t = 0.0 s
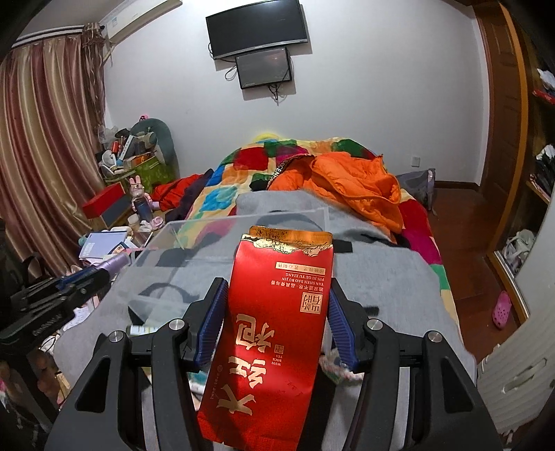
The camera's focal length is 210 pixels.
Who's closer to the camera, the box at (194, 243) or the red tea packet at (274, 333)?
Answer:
red tea packet
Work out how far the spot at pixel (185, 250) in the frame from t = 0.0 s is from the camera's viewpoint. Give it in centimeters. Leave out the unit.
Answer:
36.1
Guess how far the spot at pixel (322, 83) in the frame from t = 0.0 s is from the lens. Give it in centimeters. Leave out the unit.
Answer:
133.3
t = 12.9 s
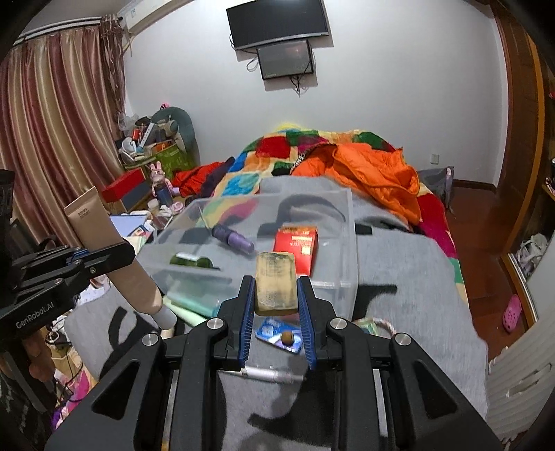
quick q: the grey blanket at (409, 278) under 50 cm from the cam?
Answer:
Yes
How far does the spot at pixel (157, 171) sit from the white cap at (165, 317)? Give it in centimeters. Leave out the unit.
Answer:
124.2
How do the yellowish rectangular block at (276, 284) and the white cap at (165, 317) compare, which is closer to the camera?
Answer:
yellowish rectangular block
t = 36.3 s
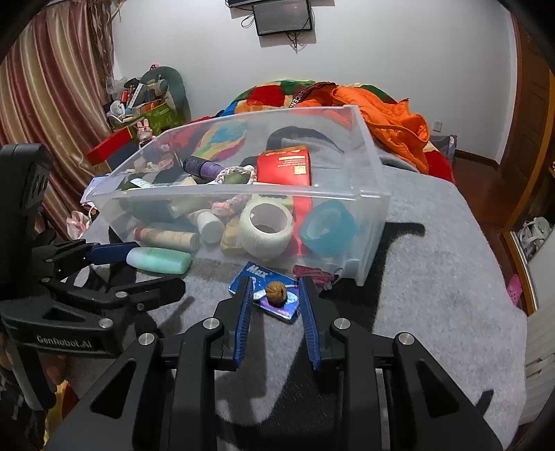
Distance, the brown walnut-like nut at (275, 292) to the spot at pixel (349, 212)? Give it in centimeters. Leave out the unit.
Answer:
6.4
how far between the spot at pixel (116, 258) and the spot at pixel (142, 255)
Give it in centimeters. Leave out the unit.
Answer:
3.4
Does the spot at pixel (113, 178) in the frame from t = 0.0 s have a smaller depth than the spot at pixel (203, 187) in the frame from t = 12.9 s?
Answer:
No
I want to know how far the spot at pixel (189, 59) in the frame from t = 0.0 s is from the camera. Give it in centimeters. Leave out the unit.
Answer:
128.0
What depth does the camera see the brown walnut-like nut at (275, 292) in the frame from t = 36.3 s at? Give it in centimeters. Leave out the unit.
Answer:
12.4
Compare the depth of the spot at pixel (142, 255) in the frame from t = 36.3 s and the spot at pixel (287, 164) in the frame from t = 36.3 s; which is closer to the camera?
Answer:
spot at pixel (142, 255) in the frame from t = 36.3 s
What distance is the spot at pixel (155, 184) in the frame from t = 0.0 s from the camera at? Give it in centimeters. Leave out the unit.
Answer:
148.6
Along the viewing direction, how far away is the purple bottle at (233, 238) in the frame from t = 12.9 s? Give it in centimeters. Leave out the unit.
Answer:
32.8
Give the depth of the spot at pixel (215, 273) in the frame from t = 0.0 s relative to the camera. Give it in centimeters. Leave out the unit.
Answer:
31.8
